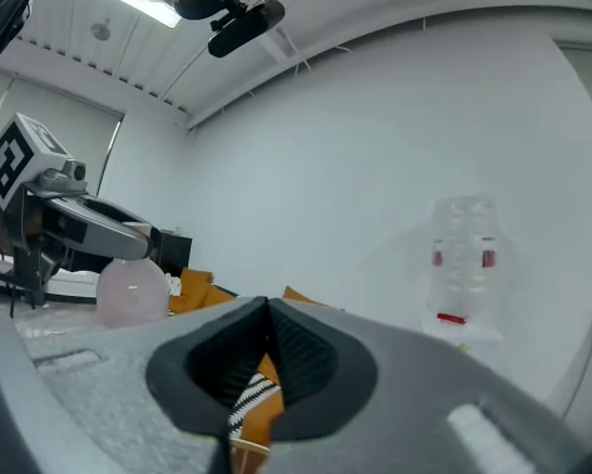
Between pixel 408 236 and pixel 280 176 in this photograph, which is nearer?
pixel 408 236

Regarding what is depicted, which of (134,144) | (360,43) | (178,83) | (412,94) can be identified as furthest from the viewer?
(134,144)

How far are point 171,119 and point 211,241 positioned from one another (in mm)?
2246

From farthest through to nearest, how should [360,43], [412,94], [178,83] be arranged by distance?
[178,83], [360,43], [412,94]

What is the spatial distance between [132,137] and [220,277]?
2444 millimetres

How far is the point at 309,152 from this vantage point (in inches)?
54.67

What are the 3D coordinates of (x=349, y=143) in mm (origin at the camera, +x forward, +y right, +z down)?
(1217, 394, -640)

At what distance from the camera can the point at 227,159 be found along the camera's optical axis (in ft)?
6.448

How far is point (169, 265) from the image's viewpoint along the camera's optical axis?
1932mm

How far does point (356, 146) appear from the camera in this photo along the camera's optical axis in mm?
1188

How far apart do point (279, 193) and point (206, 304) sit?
3.858ft

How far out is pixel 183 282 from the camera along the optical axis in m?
1.803

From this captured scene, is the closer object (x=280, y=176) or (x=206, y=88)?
(x=280, y=176)

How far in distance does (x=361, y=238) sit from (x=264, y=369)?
3.197 feet

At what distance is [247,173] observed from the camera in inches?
68.73

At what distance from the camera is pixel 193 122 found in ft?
7.751

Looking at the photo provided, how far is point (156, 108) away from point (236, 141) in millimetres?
1670

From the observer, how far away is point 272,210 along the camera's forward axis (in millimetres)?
1528

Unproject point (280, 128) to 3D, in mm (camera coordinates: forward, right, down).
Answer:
(1575, -123, -1014)

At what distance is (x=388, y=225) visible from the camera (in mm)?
1063

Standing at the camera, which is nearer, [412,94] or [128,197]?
[412,94]

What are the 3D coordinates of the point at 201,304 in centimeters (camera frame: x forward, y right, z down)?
(157.7, -84.1, 64.6)

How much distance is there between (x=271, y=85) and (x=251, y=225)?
5.326 feet
